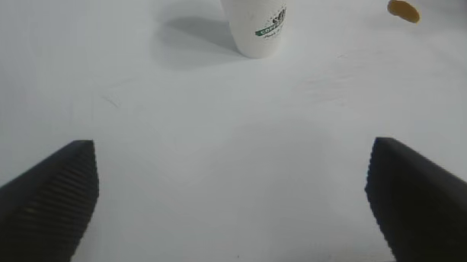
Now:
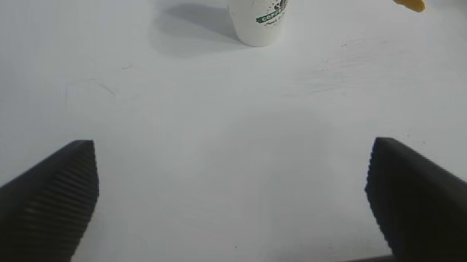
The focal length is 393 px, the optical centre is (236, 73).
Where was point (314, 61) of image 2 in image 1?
[312, 72]
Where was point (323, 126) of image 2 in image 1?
[322, 136]
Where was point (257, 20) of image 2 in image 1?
[256, 33]
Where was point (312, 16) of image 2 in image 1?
[310, 28]
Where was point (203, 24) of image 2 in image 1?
[203, 37]
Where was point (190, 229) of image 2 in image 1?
[194, 240]
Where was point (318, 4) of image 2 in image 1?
[315, 16]
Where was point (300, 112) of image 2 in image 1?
[299, 122]
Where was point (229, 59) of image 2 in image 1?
[229, 72]
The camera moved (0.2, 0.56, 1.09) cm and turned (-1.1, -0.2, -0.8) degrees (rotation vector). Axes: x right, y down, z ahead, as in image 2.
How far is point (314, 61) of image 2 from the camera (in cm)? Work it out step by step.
Match in image 1: (312, 72)
Lens distortion: small
Without the rotation = (312, 72) rotated by (1.1, 0.2, 0.8) degrees = (313, 66)
Parallax in y = 66 − 61 = 5 px, too small to triangulate
Depth by eye ≈ 45.7 cm
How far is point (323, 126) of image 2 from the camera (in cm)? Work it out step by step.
Match in image 1: (322, 136)
Lens distortion: small
Without the rotation = (322, 136) rotated by (1.1, 0.2, 0.8) degrees = (322, 130)
Parallax in y = 130 − 126 = 4 px, too small to triangulate
Depth by eye ≈ 40.7 cm
